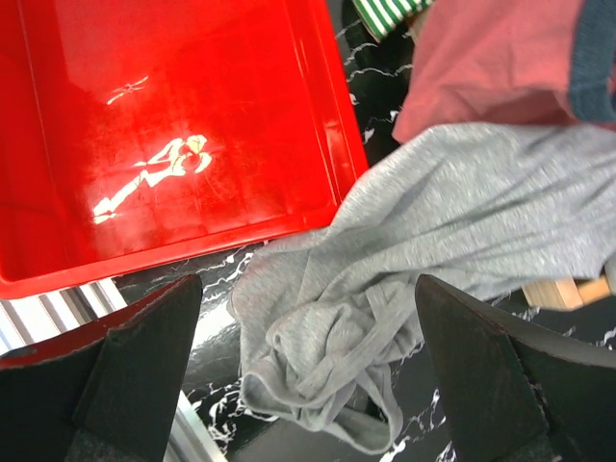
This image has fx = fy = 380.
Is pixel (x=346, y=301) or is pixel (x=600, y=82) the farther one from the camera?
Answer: pixel (x=346, y=301)
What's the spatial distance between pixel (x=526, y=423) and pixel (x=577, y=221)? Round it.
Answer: 24 cm
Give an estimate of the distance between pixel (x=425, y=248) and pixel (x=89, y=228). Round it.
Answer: 30 cm
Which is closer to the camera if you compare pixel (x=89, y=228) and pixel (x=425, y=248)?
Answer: pixel (x=425, y=248)
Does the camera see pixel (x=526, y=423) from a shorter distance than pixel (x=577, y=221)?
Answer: yes
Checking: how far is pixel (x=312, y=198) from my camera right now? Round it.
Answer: 36 cm
